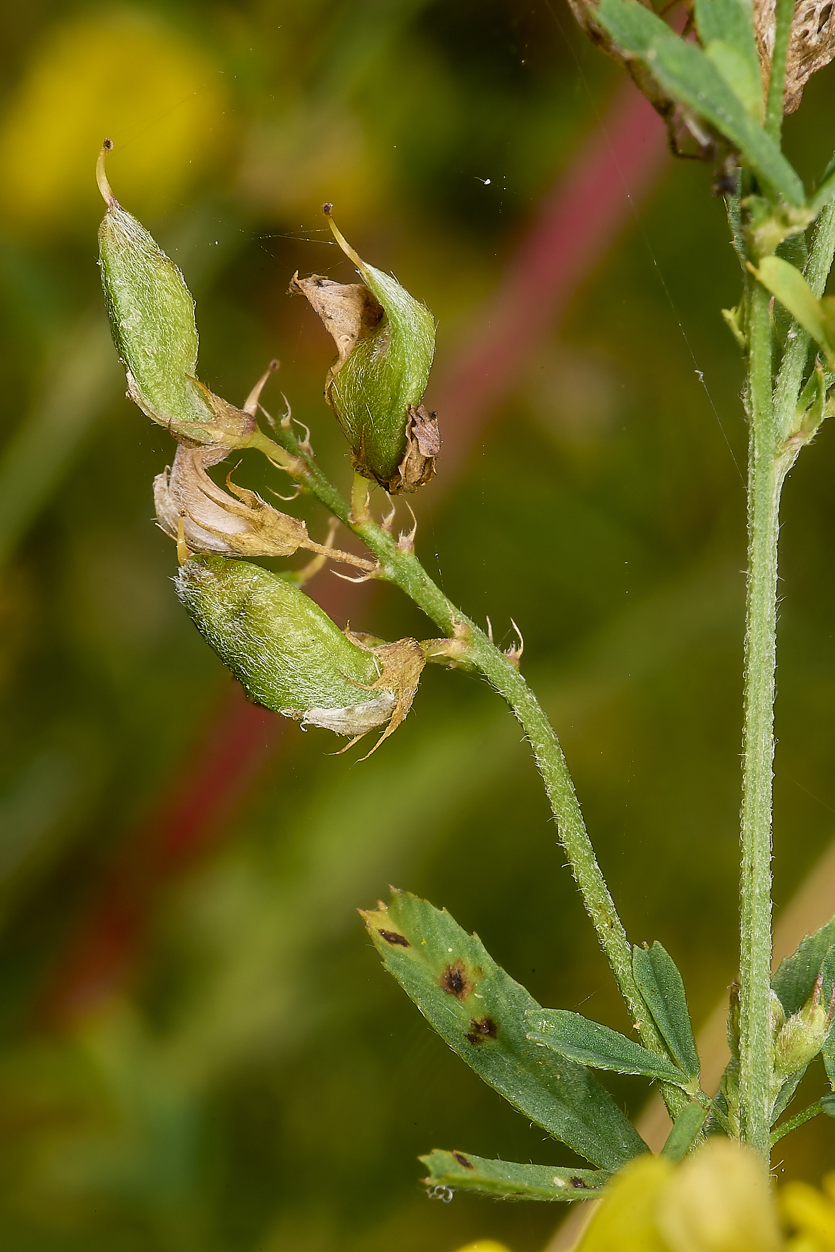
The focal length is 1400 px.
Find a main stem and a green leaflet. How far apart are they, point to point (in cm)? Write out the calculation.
Main stem: at (759, 738), depth ≈ 4.0 cm
Green leaflet: at (496, 1029), depth ≈ 4.7 cm
Difference in the image plane ≈ 1.3 cm
Depth difference = 4.7 − 4.0 = 0.7 cm
Total distance = √(difference in the image plane² + depth difference²) = √(1.3² + 0.7²) = 1.5 cm
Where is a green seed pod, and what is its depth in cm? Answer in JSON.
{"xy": [159, 332], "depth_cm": 4.2}
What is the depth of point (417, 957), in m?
0.049
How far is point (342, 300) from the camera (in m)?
0.044
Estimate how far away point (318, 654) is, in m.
0.042
